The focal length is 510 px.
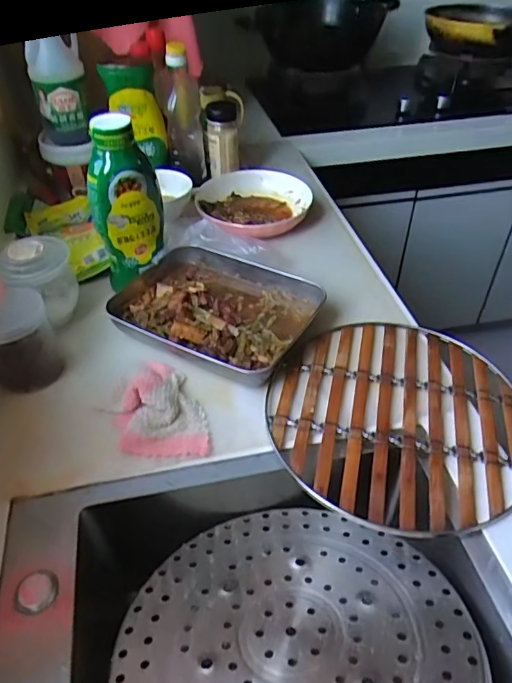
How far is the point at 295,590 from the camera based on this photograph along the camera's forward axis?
1.626 feet

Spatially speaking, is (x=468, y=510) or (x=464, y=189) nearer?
(x=468, y=510)

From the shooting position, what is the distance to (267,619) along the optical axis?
46.8cm

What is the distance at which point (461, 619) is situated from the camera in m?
0.451

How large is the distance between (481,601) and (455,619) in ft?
0.114

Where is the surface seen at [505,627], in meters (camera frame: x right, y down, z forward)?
(0.215, 0.247, 0.445)

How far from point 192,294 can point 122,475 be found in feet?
0.915

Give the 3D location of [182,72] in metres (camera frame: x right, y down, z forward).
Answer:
(-0.127, -0.466, 0.892)

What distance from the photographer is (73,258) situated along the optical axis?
0.815 m

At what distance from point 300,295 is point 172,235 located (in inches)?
10.18

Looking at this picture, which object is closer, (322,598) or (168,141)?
(322,598)

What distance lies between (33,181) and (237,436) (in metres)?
0.696

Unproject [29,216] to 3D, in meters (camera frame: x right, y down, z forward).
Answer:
(-0.394, -0.217, 0.896)

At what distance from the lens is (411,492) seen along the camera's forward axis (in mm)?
529

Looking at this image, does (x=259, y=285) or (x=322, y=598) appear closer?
(x=322, y=598)

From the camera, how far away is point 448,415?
59.9 centimetres

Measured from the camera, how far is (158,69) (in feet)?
2.976

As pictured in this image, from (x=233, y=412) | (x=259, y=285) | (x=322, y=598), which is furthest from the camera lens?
(x=259, y=285)

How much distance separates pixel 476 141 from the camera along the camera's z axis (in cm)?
131.9

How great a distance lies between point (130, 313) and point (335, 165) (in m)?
0.773

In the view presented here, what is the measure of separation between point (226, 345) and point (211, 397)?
0.070 meters

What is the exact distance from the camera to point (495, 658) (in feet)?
1.485

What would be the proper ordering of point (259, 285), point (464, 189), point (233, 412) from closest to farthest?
point (233, 412) < point (259, 285) < point (464, 189)
